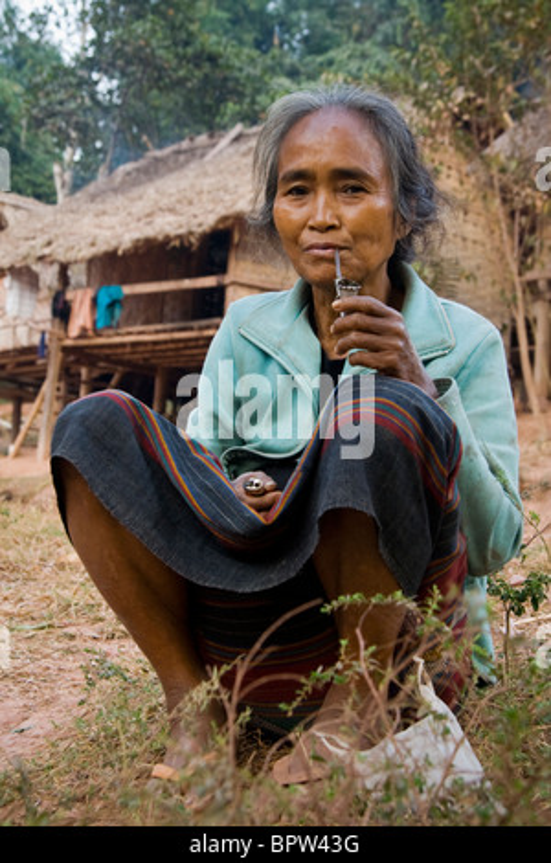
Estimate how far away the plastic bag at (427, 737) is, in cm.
131.2
